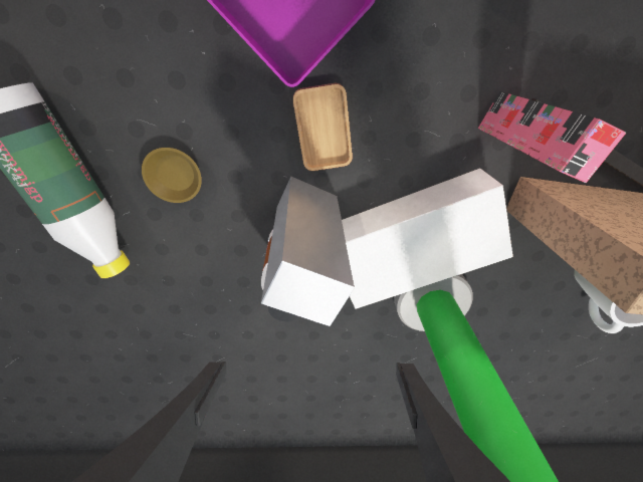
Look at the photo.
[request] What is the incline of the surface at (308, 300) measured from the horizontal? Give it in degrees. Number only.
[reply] 0
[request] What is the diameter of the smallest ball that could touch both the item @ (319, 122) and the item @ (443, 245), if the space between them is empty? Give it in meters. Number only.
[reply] 0.058
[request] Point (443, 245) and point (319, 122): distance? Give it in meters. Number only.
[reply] 0.166
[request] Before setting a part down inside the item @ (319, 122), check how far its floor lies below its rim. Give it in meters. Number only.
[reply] 0.008
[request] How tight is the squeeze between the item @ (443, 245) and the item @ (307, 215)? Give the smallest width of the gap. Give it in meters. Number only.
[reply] 0.004
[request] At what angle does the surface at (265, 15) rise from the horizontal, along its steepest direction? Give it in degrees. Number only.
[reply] 0
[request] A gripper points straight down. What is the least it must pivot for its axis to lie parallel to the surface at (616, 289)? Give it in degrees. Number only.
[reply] 0
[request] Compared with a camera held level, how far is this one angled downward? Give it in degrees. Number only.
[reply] 60
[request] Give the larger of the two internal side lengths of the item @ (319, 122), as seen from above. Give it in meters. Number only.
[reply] 0.067
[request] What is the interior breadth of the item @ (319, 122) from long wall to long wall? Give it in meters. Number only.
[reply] 0.041
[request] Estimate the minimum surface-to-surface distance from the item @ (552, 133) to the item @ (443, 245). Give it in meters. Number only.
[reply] 0.032
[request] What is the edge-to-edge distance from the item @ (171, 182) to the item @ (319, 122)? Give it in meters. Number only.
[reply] 0.098
